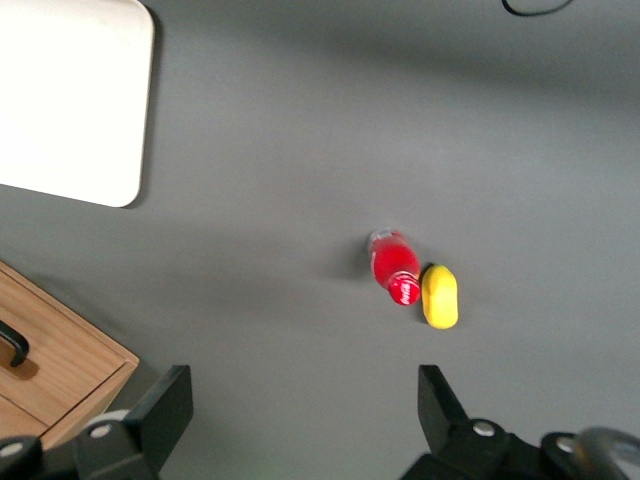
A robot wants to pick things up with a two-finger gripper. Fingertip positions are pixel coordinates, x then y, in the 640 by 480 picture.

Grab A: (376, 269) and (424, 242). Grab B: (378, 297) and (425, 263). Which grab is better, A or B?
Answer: B

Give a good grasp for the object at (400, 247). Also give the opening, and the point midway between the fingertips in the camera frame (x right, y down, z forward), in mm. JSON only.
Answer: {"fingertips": [[375, 288], [424, 264]], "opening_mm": 55, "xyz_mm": [77, 37, 392]}

